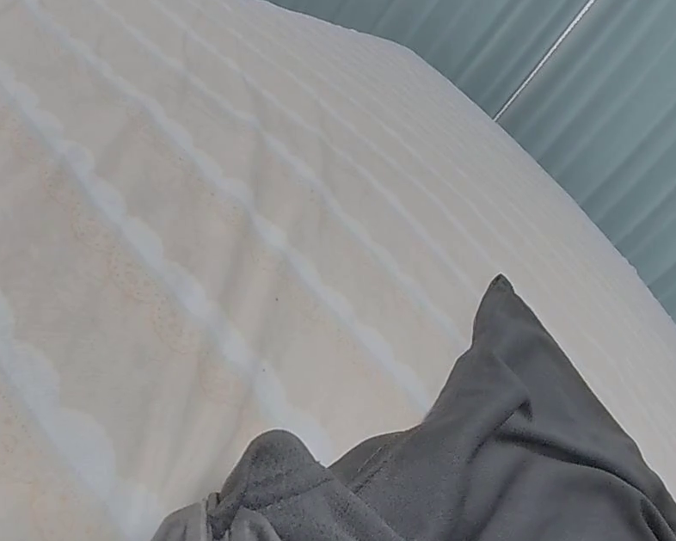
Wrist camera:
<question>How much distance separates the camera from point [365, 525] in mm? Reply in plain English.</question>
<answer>136 mm, roughly.</answer>
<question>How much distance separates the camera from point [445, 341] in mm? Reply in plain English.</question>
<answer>284 mm, roughly.</answer>
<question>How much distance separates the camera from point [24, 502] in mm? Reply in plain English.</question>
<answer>94 mm, roughly.</answer>
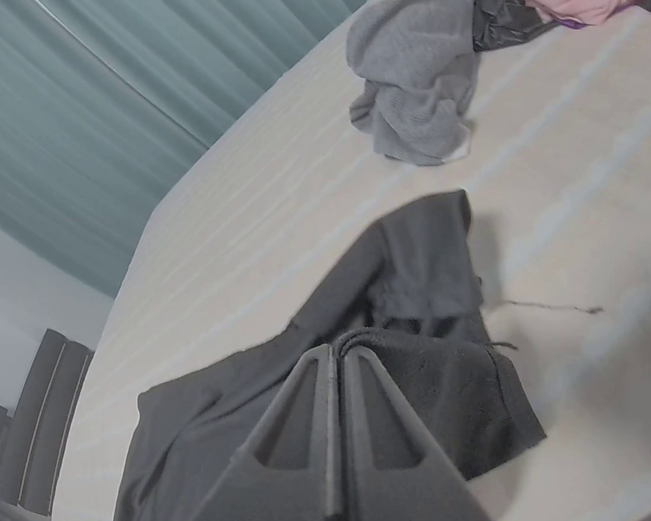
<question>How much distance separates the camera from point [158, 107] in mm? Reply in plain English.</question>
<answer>1276 mm, roughly.</answer>
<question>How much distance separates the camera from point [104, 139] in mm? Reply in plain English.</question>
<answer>1338 mm, roughly.</answer>
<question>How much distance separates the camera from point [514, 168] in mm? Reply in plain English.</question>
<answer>213 mm, roughly.</answer>
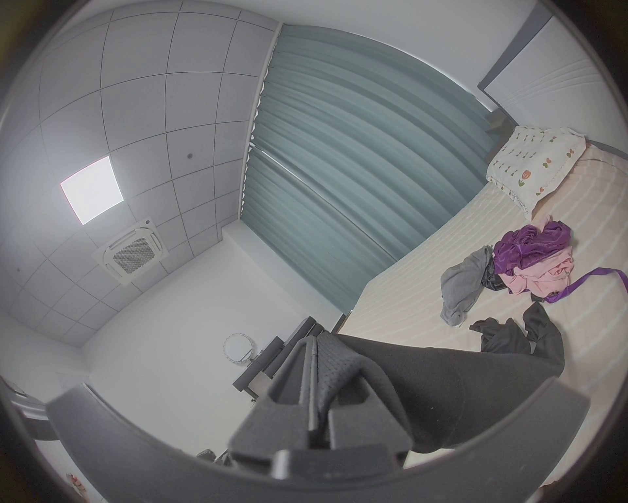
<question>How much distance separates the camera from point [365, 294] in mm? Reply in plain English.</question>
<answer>1633 mm, roughly.</answer>
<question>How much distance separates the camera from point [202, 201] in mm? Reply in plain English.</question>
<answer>2253 mm, roughly.</answer>
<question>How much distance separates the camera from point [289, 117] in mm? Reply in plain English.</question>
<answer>1630 mm, roughly.</answer>
